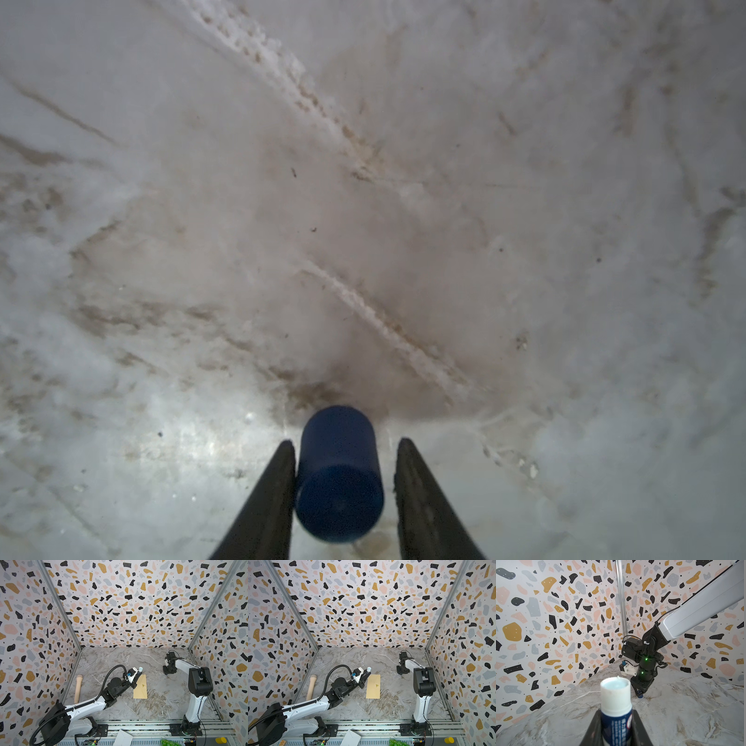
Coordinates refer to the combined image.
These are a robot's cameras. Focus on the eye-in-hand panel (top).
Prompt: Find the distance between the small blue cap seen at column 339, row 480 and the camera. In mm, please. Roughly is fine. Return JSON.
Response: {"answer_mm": 83}

